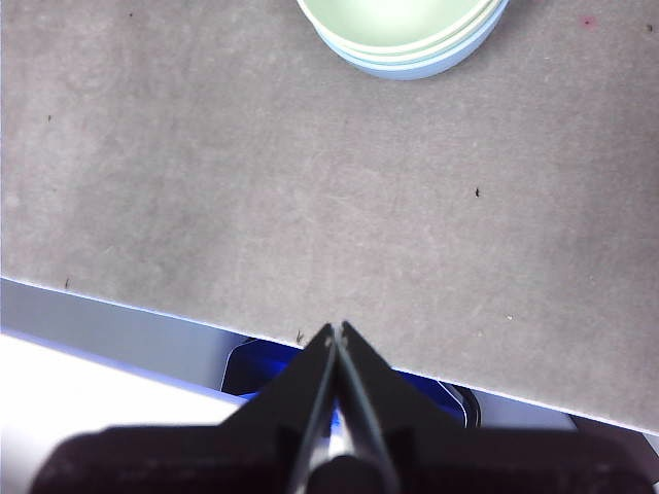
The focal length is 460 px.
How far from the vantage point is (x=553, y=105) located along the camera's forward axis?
30.9cm

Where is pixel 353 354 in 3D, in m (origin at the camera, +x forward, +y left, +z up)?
(0.108, -0.004, -0.025)

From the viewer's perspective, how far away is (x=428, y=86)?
33.4 centimetres

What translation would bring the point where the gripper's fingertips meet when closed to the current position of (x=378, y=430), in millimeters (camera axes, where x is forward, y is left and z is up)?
(-55, -7, -5)

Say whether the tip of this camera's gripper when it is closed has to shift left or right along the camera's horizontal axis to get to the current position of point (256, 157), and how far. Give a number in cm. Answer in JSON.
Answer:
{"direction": "left", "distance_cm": 6.4}

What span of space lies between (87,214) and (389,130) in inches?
10.64

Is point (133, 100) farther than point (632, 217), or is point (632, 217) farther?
point (133, 100)

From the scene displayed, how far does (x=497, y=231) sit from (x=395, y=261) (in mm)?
71

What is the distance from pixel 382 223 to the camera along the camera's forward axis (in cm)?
33.2

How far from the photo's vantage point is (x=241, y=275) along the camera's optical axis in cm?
35.8

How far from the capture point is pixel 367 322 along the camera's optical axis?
32.7 centimetres

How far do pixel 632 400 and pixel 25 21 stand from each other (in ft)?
1.981

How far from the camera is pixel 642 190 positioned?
28.8cm

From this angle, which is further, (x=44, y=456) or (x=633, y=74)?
(x=44, y=456)

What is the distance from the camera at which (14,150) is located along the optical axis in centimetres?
43.8

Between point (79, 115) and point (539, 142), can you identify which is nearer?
point (539, 142)

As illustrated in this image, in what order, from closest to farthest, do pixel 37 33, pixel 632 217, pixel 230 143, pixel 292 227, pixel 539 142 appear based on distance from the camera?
pixel 632 217 → pixel 539 142 → pixel 292 227 → pixel 230 143 → pixel 37 33

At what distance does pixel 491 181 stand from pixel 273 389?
0.261 meters

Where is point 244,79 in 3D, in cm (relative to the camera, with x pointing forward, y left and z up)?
(37.8, 7.5, 13.5)

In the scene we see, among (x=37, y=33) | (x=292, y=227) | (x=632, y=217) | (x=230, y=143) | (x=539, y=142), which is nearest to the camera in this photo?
(x=632, y=217)

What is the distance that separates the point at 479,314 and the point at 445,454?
266 mm

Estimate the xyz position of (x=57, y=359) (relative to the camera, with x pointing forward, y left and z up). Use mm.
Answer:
(401, 241, -98)

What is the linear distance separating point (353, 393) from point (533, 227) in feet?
0.798

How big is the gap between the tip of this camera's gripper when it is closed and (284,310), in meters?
0.216

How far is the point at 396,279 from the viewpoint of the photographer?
1.065 ft

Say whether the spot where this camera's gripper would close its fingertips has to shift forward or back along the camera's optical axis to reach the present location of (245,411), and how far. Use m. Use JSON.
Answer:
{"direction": "back", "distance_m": 0.050}

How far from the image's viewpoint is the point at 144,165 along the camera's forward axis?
1.295ft
